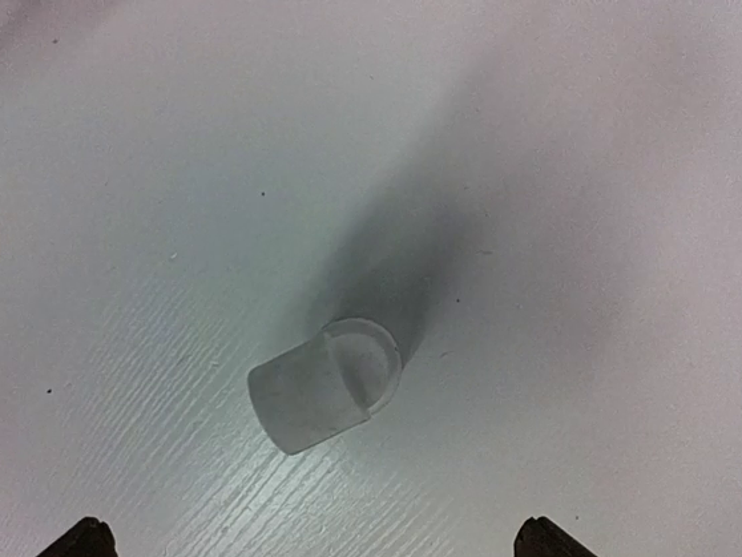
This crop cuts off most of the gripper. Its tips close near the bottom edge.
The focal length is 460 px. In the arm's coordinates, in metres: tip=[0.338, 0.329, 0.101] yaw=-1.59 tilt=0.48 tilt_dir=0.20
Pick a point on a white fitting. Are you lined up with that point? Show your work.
White fitting: at (325, 387)
Going straight down, the gripper lands at: (359, 437)
Offset right in the image ~ -0.008 m
Offset up in the image ~ 0.031 m
Image right, in the arm's axes = (cos(yaw), sin(yaw)) = (cos(-1.59), sin(-1.59)) = (-0.019, -1.000)
Image up, in the arm's axes = (-sin(yaw), cos(yaw)) = (1.000, -0.019)
Move = offset right * image right + offset up * image up = -0.008 * (-0.019, -1.000) + 0.031 * (1.000, -0.019) = (0.031, 0.007) m
Goal = tip + move = (0.338, 0.329) + (0.031, 0.007) = (0.369, 0.336) m
Distance to move = sqrt(0.031**2 + 0.007**2) = 0.032 m
Lined up (within 0.02 m)? 0.032 >= 0.02, so no
